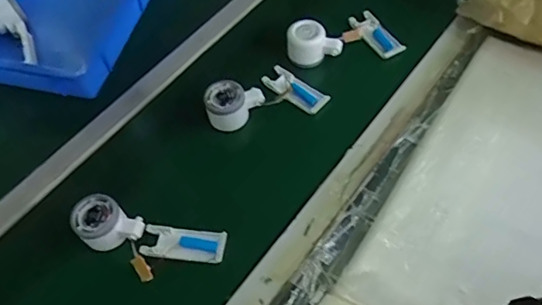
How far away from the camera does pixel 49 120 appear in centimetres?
77.2

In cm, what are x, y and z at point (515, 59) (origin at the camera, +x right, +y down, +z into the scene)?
(39.1, -14.9, 75.3)

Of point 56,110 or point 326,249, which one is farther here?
point 56,110

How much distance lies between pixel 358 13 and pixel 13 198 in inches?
23.77

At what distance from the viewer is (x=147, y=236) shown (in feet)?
1.989

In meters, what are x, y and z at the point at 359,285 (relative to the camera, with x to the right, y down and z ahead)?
(0.103, 0.154, 0.547)

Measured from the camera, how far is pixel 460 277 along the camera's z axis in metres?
0.563

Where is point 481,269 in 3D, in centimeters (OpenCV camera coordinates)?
(25.8, 14.3, 57.8)

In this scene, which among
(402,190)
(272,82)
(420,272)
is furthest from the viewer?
(272,82)

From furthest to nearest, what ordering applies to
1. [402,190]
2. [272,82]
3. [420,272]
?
[272,82]
[402,190]
[420,272]

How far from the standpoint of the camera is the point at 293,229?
598 mm

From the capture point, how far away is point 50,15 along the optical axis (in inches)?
33.13

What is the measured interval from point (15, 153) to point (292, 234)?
1.580 ft

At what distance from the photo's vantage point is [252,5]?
818 millimetres

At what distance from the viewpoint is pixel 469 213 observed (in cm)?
60.6

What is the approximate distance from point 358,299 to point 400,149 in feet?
0.728

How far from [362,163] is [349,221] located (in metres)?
0.085

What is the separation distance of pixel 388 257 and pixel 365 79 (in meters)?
0.297

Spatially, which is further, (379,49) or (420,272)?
(379,49)

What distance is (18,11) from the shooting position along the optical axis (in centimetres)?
80.8

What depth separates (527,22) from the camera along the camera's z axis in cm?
68.9

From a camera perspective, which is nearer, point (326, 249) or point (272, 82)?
point (326, 249)

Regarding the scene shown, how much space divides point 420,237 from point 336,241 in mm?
103
